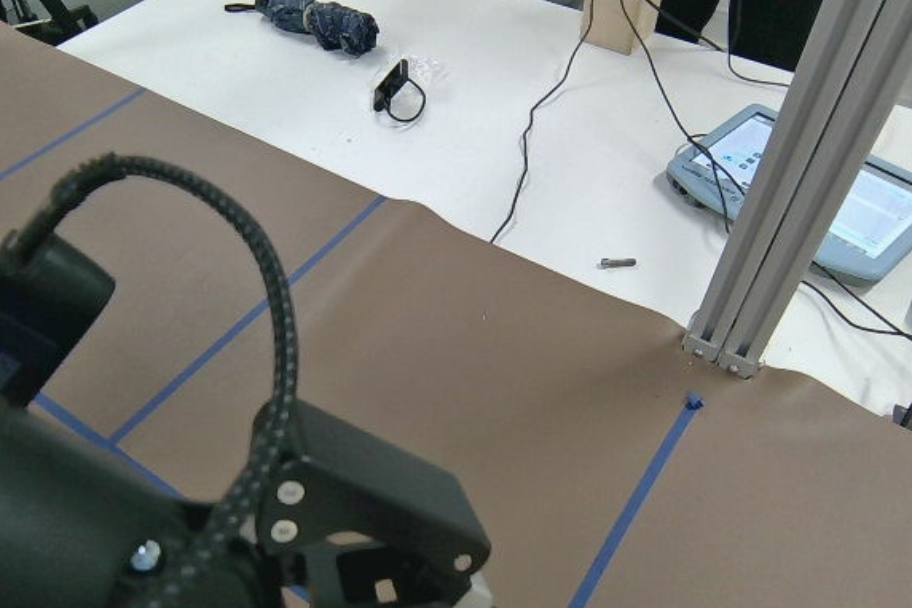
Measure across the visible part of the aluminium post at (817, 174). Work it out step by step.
Actual span ~ 6.1 cm
Edge pixels: (765, 149), (848, 190)
Span in pixels = sqrt((848 - 765)**2 + (190 - 149)**2) = 93 px
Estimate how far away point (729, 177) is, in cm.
95.5
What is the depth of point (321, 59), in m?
1.20
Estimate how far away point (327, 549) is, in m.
0.21
